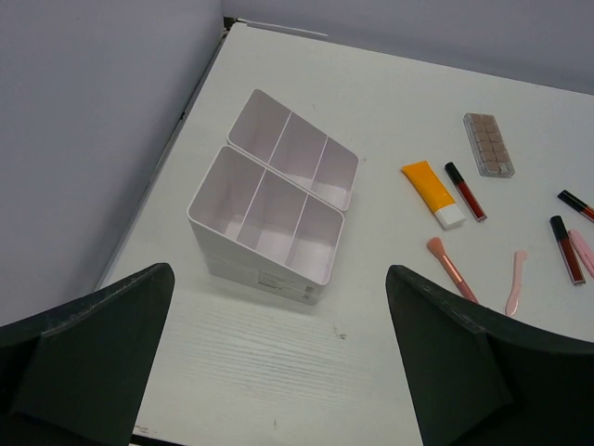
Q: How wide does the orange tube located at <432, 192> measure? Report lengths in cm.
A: 3.9 cm
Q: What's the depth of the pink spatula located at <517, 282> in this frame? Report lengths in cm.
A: 46.8 cm
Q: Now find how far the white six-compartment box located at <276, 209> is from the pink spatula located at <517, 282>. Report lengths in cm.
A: 32.8 cm
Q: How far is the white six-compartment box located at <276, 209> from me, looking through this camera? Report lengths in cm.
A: 44.4 cm
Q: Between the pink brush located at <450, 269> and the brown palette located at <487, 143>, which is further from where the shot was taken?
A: The brown palette
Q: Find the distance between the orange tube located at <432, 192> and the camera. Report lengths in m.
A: 0.514 m
